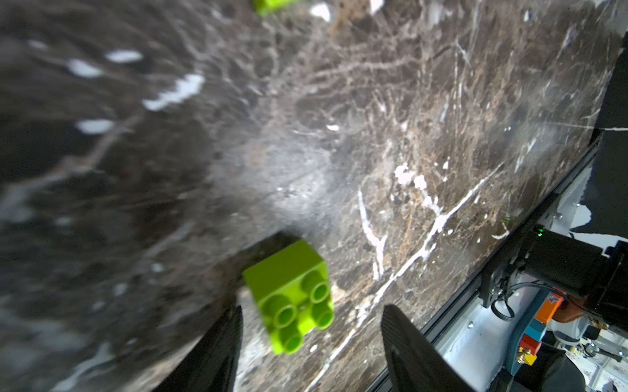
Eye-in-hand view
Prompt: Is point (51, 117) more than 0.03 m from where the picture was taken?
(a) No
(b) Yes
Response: b

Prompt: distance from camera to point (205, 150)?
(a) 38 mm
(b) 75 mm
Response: b

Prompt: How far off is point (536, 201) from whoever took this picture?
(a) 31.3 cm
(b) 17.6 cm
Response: a

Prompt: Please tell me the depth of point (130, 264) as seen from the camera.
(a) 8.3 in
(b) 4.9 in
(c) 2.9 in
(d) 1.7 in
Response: c

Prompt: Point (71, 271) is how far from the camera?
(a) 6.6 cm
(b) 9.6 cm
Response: a

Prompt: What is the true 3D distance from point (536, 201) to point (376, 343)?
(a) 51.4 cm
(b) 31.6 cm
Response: b

